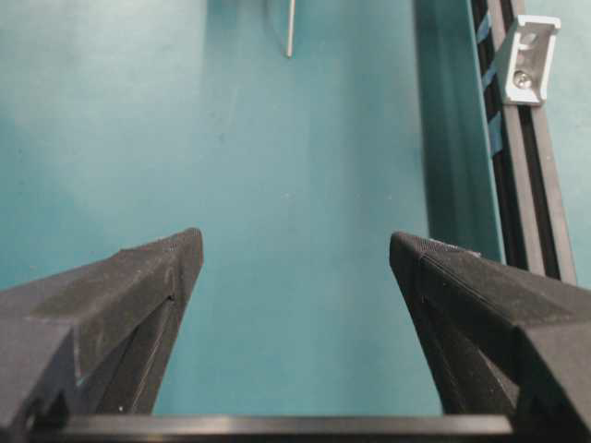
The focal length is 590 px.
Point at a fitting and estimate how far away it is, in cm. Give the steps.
Pixel: (525, 57)
Edges: (495, 54), (550, 64)
Span in pixels = sqrt((550 - 495)^2 + (64 - 54)^2) = 56 px
Physical span: about 2.5 cm
Distance from the camera = focal length * physical span / span in pixels = 590 * 2.5 / 56 = 26.3 cm
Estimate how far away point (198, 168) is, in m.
0.281
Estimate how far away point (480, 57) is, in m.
0.299
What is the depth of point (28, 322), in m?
0.094
